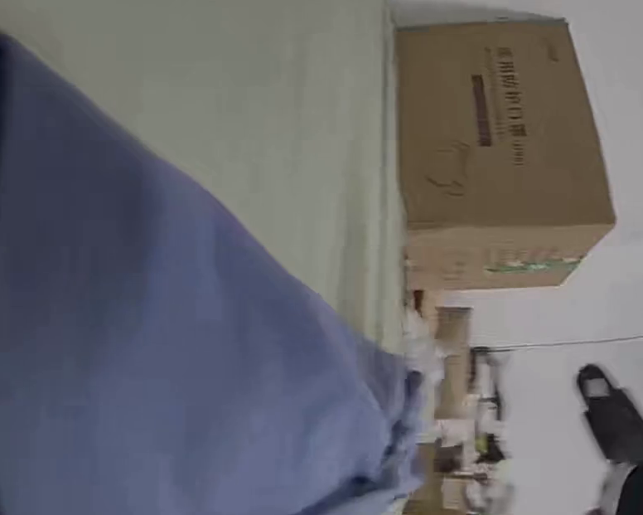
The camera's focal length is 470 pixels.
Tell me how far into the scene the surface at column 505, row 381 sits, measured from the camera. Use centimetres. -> Approx. 296.2 centimeters.
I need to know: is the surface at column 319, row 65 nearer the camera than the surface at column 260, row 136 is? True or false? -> False.
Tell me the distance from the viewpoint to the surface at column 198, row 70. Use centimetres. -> Approx. 12.6 centimeters.
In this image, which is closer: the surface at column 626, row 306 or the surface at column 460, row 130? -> The surface at column 460, row 130.
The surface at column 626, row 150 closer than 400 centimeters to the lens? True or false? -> True.
